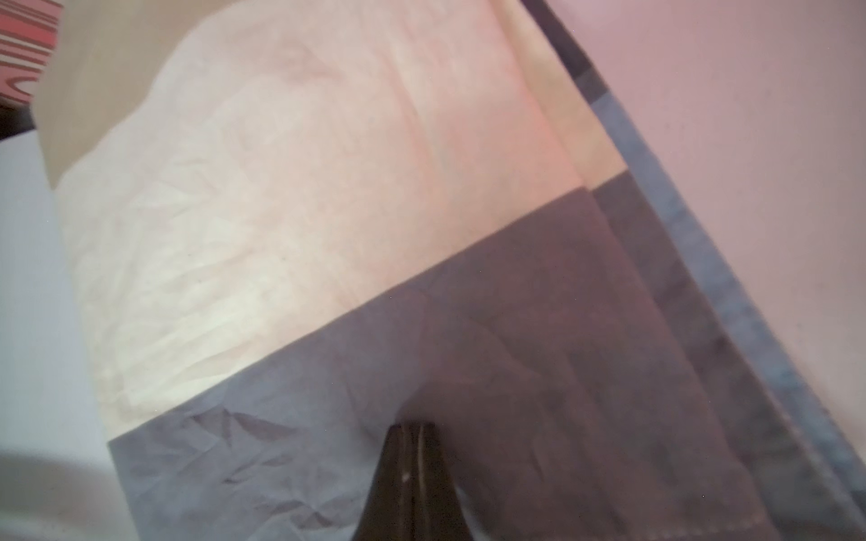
**Could you work out how far sideways the hand needs to shift to line up with the folded pillowcase at pixel (304, 211) (cm)?**
left by 4

**Along the approach vector, what's the offset from the TCP to the folded pillowcase at pixel (304, 211) (cm)? Digits only.**
3

**Is the folded pillowcase at pixel (304, 211) higher or lower than the gripper's aim point in the wrist camera, and by what distance (cm)?**
up by 6

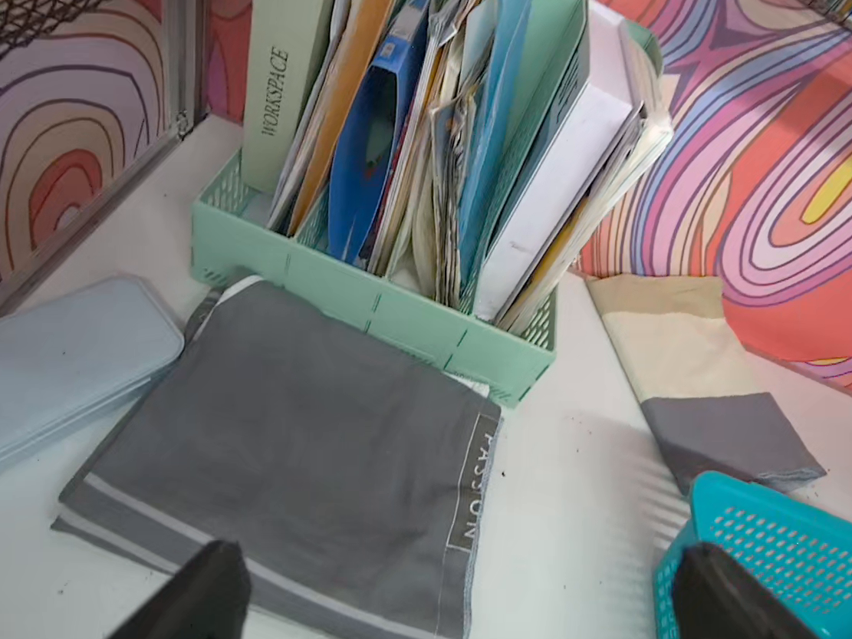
**Could you work out how far sideways the hand needs to shift to line up with the mint file organiser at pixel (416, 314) (cm)?**
left by 4

**Along the approach vector, what's the offset from the TCP to the grey pillowcase (cm)? Digits only.**
24

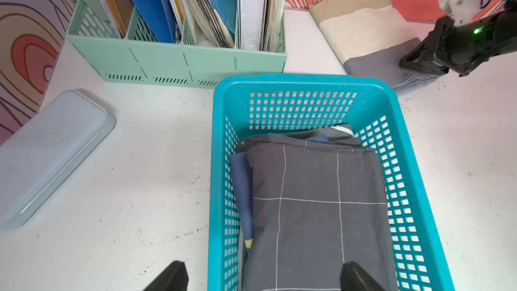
**Could you work out how far sideways the hand needs to shift to line up with the basket at pixel (303, 80) (cm)?**
right by 6

**Along the approach vector, what's the offset from the TCP to the basket at pixel (303, 80) (cm)? Digits only.**
23

